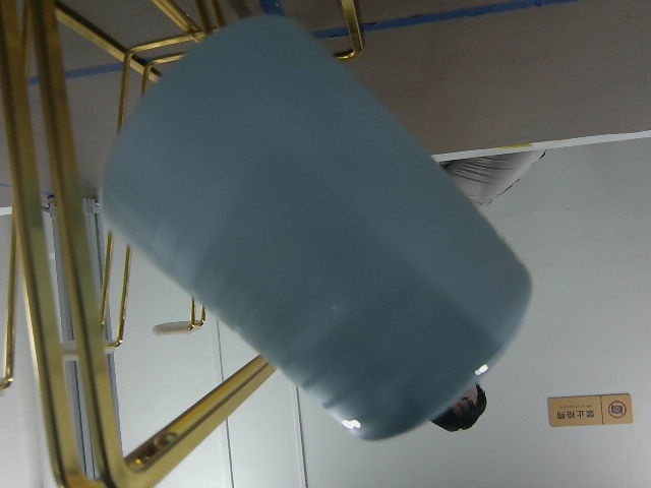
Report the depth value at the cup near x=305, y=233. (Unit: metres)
0.113 metres.
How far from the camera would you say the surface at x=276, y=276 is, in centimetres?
11.5 centimetres.
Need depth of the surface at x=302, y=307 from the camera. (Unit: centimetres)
11.7 centimetres.
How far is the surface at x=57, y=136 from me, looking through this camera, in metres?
0.106 metres.
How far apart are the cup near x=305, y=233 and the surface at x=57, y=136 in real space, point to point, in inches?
2.4 inches.
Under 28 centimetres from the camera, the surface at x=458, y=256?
Yes.
